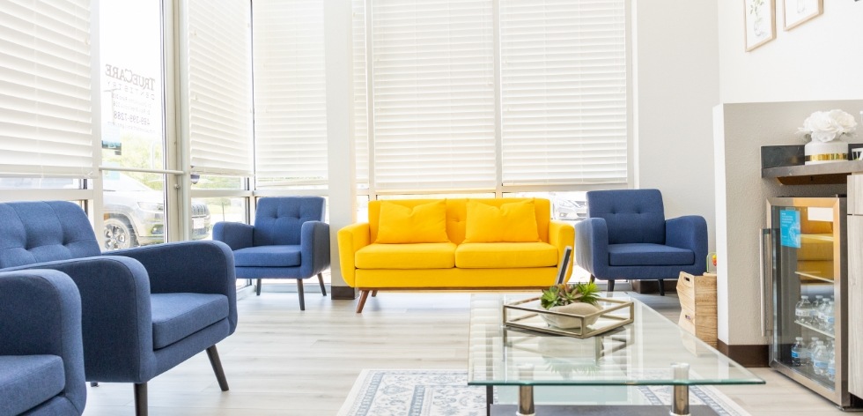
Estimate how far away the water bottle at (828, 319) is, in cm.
250.0
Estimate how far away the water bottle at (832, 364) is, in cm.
247.1
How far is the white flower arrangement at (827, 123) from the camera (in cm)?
262.5
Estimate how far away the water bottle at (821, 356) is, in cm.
255.7
